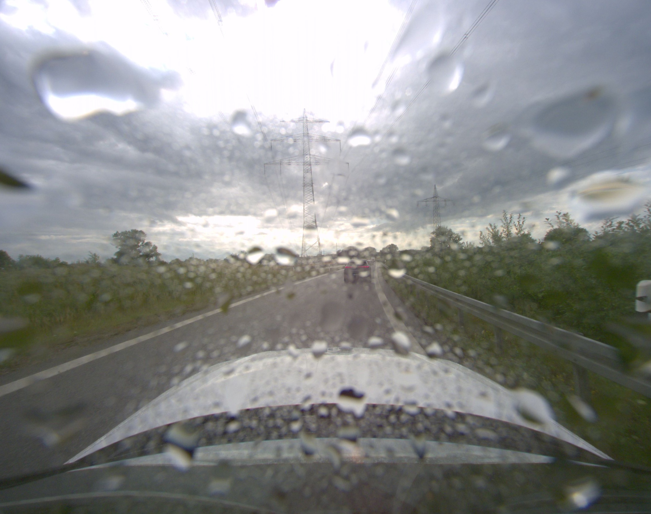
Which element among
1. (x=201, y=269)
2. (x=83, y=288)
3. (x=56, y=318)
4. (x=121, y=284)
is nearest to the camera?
(x=56, y=318)

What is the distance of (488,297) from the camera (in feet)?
23.1

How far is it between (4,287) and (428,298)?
13.7 metres

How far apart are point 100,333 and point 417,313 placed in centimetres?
746

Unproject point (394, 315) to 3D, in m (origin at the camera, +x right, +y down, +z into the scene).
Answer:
(1.76, 1.59, 6.60)

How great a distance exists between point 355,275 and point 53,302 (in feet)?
41.4

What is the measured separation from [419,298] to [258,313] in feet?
18.1

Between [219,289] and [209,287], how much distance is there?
548 mm

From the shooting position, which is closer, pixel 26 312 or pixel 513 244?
pixel 26 312

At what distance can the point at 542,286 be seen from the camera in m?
5.71

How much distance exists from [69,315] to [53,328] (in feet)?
2.34

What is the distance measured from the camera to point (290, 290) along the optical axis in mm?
12155

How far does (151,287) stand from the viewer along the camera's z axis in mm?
11150

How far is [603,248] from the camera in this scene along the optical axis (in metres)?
4.88

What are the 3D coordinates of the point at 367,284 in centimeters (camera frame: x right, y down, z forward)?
(227, 171, 1466)

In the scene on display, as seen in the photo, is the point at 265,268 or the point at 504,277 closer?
the point at 504,277

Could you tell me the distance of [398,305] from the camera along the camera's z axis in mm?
7775

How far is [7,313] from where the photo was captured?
266 inches

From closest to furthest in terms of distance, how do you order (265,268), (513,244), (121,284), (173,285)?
(121,284), (513,244), (173,285), (265,268)

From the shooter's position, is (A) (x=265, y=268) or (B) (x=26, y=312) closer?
(B) (x=26, y=312)

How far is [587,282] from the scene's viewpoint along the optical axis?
500 cm

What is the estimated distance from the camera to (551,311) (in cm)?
562

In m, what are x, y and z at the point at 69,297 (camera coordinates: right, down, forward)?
(-8.31, 1.33, 7.77)
